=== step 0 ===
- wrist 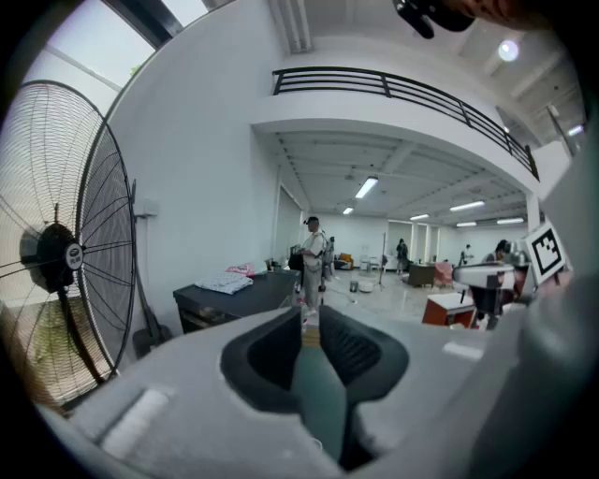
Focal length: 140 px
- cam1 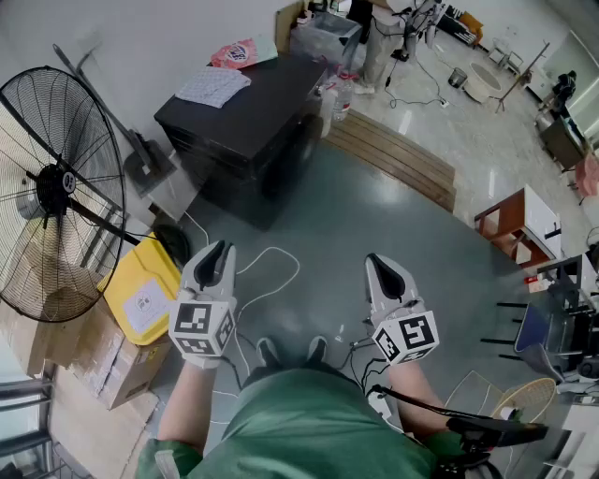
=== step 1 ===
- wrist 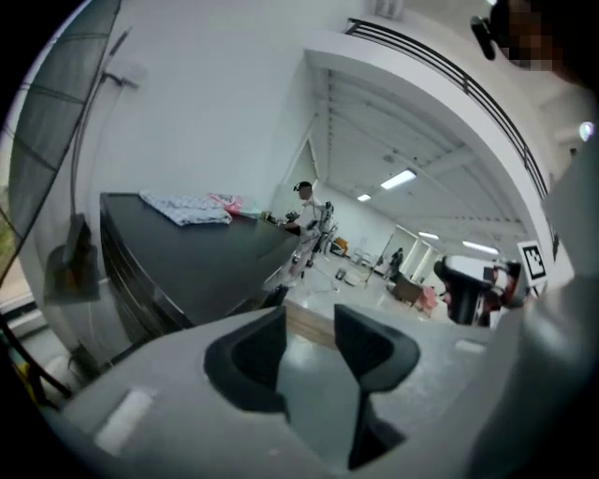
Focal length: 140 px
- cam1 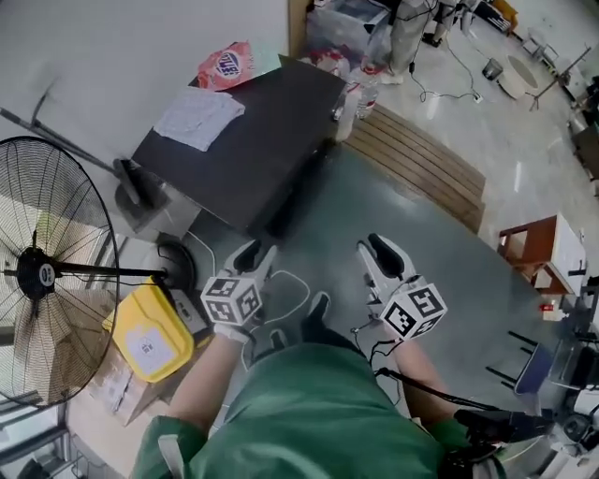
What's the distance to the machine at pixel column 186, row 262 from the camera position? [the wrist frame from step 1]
The camera sees the machine at pixel column 186, row 262 at a depth of 0.2 m.
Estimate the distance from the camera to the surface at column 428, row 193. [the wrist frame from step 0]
From the look of it, the surface at column 428, row 193 is 2.9 m from the camera.
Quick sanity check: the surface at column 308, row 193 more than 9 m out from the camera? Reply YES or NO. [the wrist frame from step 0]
NO
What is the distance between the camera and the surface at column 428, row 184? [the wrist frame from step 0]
The distance from the camera to the surface at column 428, row 184 is 2.5 m.
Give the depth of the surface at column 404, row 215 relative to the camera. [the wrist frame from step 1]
The z-distance from the camera to the surface at column 404, row 215 is 4.2 m.
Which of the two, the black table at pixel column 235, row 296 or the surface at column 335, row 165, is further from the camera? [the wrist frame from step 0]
Of the two, the black table at pixel column 235, row 296 and the surface at column 335, row 165, the farther is the surface at column 335, row 165.
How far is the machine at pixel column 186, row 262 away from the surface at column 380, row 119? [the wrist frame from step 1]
Straight-line distance, the machine at pixel column 186, row 262 to the surface at column 380, row 119: 2.3 m.
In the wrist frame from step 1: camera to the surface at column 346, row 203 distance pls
The camera sees the surface at column 346, row 203 at a depth of 4.5 m.
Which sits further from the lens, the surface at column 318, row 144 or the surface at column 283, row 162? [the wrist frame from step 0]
Comparing the surface at column 283, row 162 with the surface at column 318, row 144, the object at greater depth is the surface at column 283, row 162.
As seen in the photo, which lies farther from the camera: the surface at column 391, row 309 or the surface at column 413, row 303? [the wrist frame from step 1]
For the surface at column 391, row 309 versus the surface at column 413, row 303, the deeper object is the surface at column 413, row 303.
